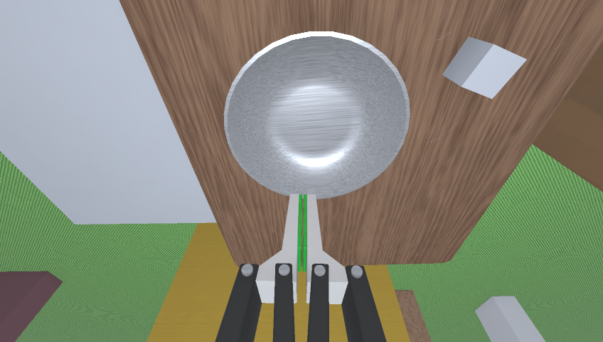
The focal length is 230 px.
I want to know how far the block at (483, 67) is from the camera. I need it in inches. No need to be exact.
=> 7 in, roughly.
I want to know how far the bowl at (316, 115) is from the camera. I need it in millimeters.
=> Looks like 228 mm.
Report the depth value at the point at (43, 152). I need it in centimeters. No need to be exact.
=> That's 26 cm.
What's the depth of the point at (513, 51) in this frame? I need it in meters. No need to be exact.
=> Close to 0.20 m.
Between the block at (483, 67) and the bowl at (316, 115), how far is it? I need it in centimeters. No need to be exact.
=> Roughly 14 cm.
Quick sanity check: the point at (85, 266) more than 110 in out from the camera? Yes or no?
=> No.
